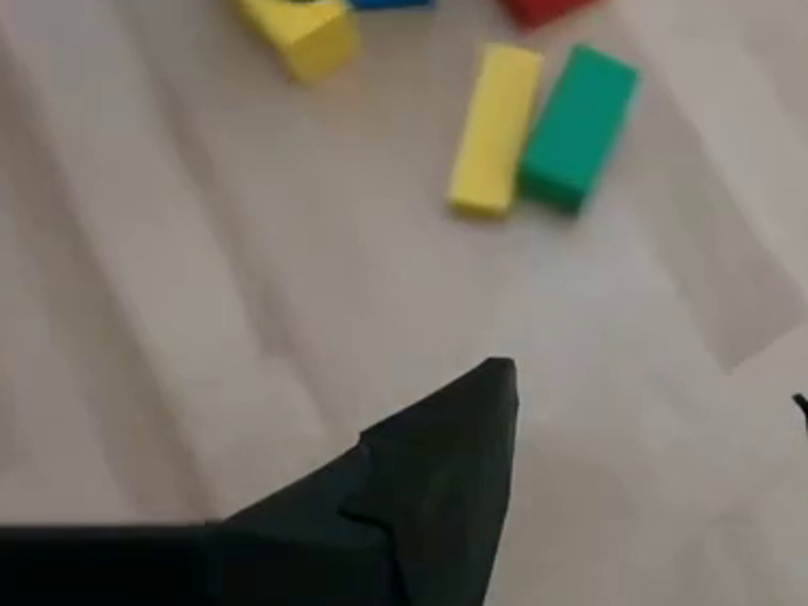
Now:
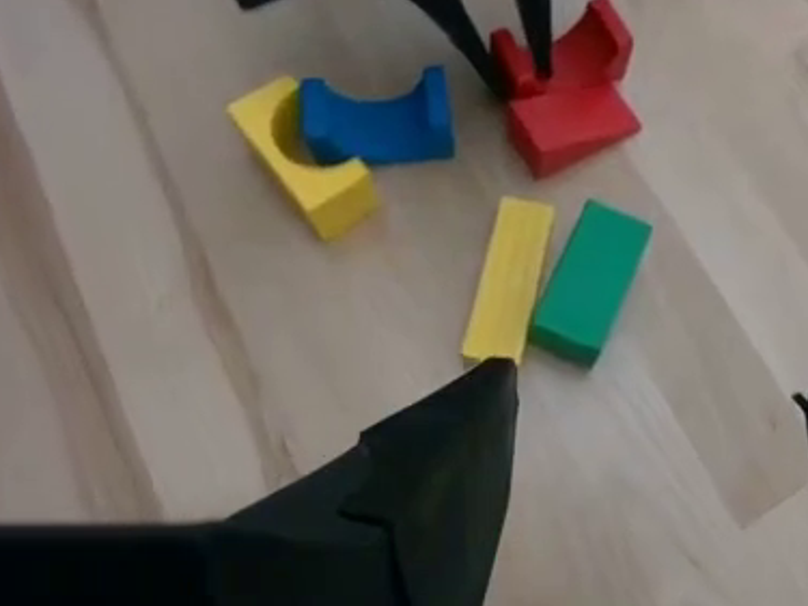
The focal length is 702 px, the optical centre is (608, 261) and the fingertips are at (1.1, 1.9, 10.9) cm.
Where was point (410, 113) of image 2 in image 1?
out of view
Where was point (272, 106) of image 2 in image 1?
out of view
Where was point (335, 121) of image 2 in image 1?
out of view
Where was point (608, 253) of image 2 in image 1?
[595, 99]
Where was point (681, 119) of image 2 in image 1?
out of view
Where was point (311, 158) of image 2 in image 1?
out of view
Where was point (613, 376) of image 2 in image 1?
[599, 224]
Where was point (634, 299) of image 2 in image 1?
[621, 146]
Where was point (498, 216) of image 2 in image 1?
[483, 64]
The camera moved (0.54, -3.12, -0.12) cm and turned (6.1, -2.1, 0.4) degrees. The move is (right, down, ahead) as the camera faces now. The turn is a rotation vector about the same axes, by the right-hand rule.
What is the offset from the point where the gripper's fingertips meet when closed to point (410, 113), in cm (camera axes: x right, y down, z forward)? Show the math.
In image 1: out of view, so can't triangulate
Depth by eye ~ 31.1 cm
Right of the camera = (x - centre x) * depth / focal length = (410 - 608) * 31.1 / 702 = -8.8 cm
Down from the camera = (y - centre y) * depth / focal length = (113 - 261) * 31.1 / 702 = -6.6 cm
From the fingertips = (right, down, depth) - fingertips = (-8.8, -6.6, 31.1) - (1.1, 1.9, 10.9) = (-9.9, -8.5, 20.2) cm
Is that point where the fingertips would close? no
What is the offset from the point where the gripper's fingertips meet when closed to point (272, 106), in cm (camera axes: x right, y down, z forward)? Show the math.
In image 1: out of view, so can't triangulate
Depth by eye ~ 28.5 cm
Right of the camera ~ -13.8 cm
Down from the camera ~ -6.3 cm
From the fingertips = (right, down, depth) - fingertips = (-13.8, -6.3, 28.5) - (1.1, 1.9, 10.9) = (-14.9, -8.2, 17.6) cm
Is that point where the fingertips would close? no
